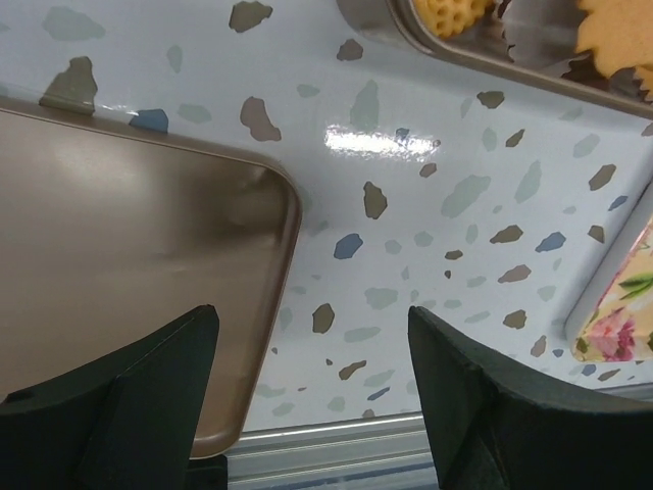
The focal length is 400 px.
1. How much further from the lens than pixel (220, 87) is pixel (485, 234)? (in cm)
6.5 cm.
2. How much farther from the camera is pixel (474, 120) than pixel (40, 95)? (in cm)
Roughly 4.2 cm farther from the camera.
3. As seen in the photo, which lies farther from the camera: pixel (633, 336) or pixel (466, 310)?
Pixel (633, 336) is further.
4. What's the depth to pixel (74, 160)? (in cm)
Approximately 14.4 cm.
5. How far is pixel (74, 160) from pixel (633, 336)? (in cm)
Around 35.9 cm.
